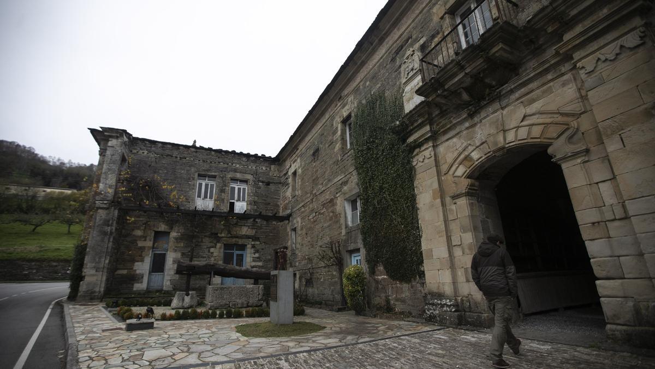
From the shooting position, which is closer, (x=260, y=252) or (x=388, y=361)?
(x=388, y=361)

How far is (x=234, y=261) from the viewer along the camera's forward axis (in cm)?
1515

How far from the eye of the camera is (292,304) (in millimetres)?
6371

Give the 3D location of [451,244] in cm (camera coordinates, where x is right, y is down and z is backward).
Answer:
(255, 123, -579)

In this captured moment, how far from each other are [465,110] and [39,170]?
68.0 metres

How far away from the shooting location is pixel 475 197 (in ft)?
18.8

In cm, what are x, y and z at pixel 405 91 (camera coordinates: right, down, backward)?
(206, -246, -744)

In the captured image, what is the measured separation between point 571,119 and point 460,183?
2.09 m

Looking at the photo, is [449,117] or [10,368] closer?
[10,368]

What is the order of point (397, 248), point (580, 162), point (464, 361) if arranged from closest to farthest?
1. point (464, 361)
2. point (580, 162)
3. point (397, 248)

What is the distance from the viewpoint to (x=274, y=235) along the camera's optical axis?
16.1m

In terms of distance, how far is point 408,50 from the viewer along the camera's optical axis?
7.76 m

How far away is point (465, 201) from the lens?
5645 millimetres

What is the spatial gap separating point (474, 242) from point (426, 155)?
7.22 feet

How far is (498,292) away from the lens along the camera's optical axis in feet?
10.7

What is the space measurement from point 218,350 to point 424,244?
4.52 m

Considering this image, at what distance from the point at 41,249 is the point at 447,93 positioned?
38.1 metres

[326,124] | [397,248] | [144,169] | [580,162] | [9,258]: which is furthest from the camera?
[9,258]

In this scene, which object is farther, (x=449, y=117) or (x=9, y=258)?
(x=9, y=258)

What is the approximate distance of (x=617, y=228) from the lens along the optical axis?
3484 mm

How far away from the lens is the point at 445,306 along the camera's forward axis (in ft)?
18.1

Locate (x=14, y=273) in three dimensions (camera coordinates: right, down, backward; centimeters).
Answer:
(-2511, 714, -2252)

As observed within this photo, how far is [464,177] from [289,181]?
11310 millimetres
